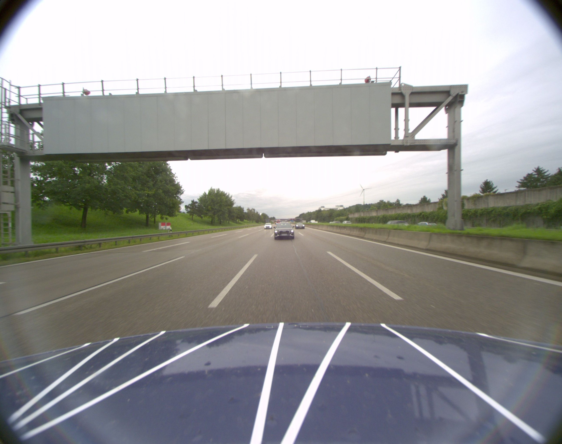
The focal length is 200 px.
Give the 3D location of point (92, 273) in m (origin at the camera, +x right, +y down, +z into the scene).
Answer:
(-7.03, 1.83, 7.32)

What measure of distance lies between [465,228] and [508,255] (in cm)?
459

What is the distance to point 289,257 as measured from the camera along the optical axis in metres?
9.25

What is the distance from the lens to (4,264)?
30.2 feet

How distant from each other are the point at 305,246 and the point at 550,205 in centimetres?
3622

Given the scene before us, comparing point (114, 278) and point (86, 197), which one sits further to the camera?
point (86, 197)

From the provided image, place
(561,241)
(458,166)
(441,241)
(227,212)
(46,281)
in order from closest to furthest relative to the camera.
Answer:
(561,241) → (46,281) → (441,241) → (458,166) → (227,212)

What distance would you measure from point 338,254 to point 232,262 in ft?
16.3

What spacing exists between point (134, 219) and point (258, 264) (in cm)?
3890

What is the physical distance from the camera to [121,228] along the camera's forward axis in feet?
95.9

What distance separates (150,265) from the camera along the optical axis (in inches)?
330

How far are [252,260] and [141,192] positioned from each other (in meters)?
28.9

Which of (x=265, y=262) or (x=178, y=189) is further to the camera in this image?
(x=178, y=189)

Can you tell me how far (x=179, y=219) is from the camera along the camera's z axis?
174 feet

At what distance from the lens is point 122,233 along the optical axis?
24.0 meters

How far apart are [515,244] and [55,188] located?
107 feet

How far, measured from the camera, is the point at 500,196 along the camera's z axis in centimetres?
3276

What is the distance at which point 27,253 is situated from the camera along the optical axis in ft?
33.1

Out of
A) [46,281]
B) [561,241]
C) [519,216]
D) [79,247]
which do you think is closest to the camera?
[561,241]

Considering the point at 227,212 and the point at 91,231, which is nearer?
the point at 91,231

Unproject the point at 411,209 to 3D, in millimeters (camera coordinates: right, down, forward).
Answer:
(36552, -4293, 55788)

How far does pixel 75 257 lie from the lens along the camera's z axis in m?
11.4

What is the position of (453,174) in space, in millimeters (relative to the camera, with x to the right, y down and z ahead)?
(8547, -2482, 9854)
